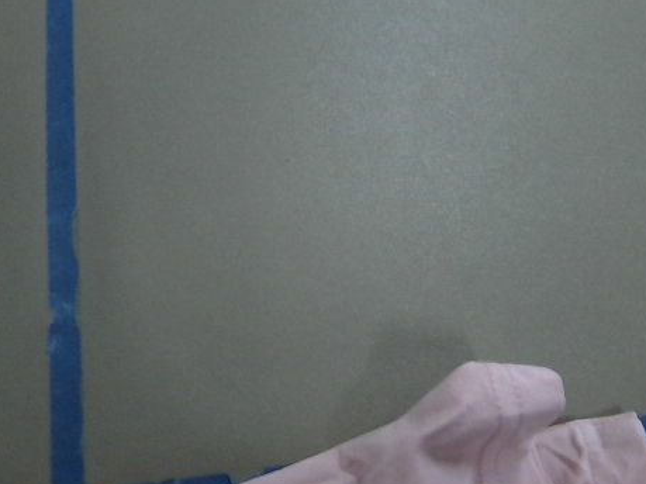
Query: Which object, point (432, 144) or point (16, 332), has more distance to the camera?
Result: point (432, 144)
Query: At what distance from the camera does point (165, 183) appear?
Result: 23.0 centimeters
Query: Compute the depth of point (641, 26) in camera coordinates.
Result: 26.4 centimeters
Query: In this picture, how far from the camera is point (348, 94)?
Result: 24.6 centimeters
